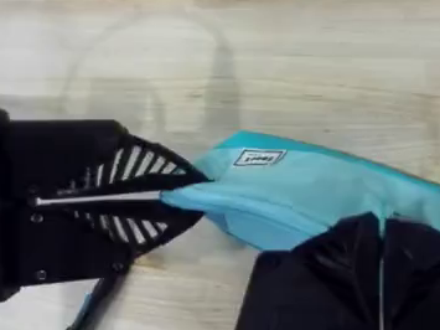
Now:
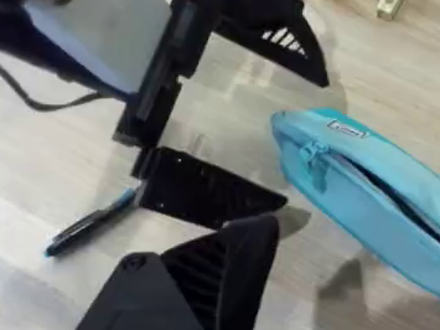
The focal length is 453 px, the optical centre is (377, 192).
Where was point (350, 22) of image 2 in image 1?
[232, 13]
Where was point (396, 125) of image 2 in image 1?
[324, 118]
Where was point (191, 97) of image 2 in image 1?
hidden
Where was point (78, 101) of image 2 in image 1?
hidden
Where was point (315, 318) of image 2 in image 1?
out of view
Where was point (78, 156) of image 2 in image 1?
hidden
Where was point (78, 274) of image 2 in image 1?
out of view
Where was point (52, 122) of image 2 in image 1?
out of view
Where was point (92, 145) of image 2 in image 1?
hidden
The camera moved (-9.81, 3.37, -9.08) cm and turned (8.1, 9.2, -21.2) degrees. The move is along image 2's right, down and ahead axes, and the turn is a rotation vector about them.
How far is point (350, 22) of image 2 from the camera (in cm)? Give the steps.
Same point in image 1: (232, 13)
Lens distortion: small
With the camera's turn undone = (232, 13) rotated by (-8.1, -9.2, 21.2) degrees = (224, 22)
Disparity in x = 224 - 350 = -126 px
Pixels from centre = 224 - 377 = -153 px
Depth = (focal length * move right - pixels from centre * move ahead) / disparity = (453 * (-9.81) - (-153) * (-9.08)) / (-126) = (-4443.93 - 1389.24) / (-126) = -5833.17 / (-126) = 46.3 cm
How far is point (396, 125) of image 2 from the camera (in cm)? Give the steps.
Same point in image 1: (324, 118)
Lens distortion: small
With the camera's turn undone = (324, 118) rotated by (-8.1, -9.2, 21.2) degrees = (271, 153)
Disparity in x = 271 - 396 = -125 px
Pixels from centre = 271 - 377 = -106 px
Depth = (focal length * move right - pixels from centre * move ahead) / disparity = (453 * (-9.81) - (-106) * (-9.08)) / (-125) = (-4443.93 - 962.48) / (-125) = -5406.41 / (-125) = 43.3 cm
